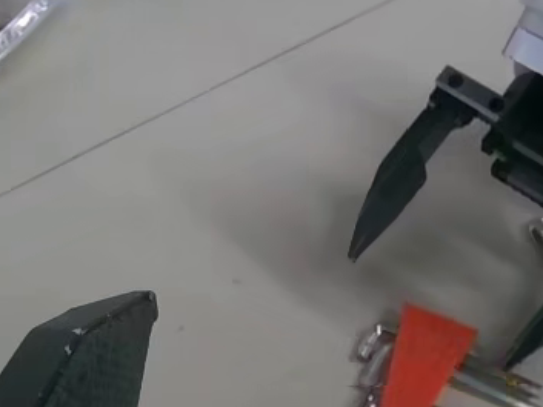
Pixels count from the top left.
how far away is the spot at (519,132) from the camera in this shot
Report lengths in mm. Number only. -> 212
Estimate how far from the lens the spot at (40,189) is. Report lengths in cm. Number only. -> 27.9
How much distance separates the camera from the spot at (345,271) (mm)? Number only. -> 248
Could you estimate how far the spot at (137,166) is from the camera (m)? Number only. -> 0.292
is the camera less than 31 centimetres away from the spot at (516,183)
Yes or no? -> yes
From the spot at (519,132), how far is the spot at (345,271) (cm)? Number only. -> 8.6
